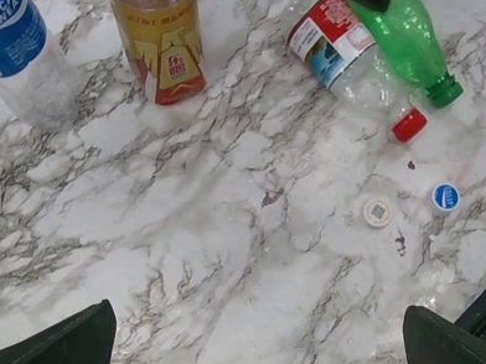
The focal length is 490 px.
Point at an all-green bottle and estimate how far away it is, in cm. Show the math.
Pixel: (410, 26)
Edge pixels: (387, 59), (432, 29)
Size in pixels = √((432 − 387)² + (59 − 29)²) = 54 px
Physical size ≈ 5.1 cm
Depth = focal length × physical size / size in pixels = 490 × 5.1 / 54 = 46.3 cm
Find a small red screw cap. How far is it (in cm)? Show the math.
Pixel: (409, 124)
Edge pixels: (396, 138), (422, 113)
Size in pixels = √((422 − 396)² + (138 − 113)²) = 36 px
Physical size ≈ 3.2 cm
Depth = focal length × physical size / size in pixels = 490 × 3.2 / 36 = 43.6 cm
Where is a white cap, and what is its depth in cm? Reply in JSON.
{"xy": [378, 212], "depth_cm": 47.5}
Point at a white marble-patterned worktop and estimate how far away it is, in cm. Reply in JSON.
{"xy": [190, 261], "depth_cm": 45.0}
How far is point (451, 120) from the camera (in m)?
0.507
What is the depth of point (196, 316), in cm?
44.2
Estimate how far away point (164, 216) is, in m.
0.455
